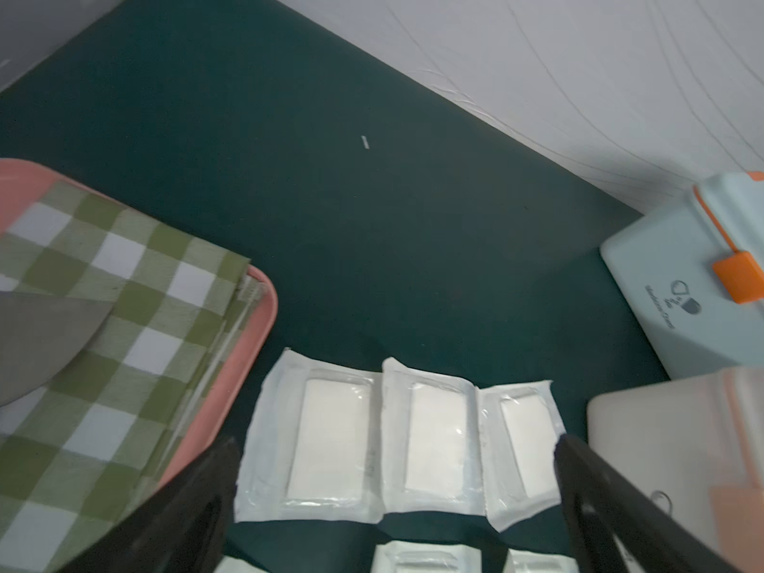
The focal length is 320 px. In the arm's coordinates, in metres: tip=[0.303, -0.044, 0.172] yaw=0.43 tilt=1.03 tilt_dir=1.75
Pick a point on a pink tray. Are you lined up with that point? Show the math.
Pink tray: at (20, 182)
Spot straight below the gripper: (310, 466)
Offset right in the picture ≈ -0.223 m
Offset up in the picture ≈ 0.164 m
Picture right, in the arm's axes = (cos(yaw), sin(yaw)) = (cos(0.43), sin(0.43)) = (0.909, 0.417)
Picture up, in the arm's axes = (-sin(yaw), cos(yaw)) = (-0.417, 0.909)
Move = offset right · picture right + offset up · picture up = -0.223 · (0.909, 0.417) + 0.164 · (-0.417, 0.909) = (-0.271, 0.056) m
Target = tip + move = (0.303, -0.044) + (-0.271, 0.056) = (0.032, 0.012) m
Distance to move = √((-0.271)² + 0.056²) = 0.277 m
Lined up (within 0.02 m)? 0.277 ≥ 0.02, so no
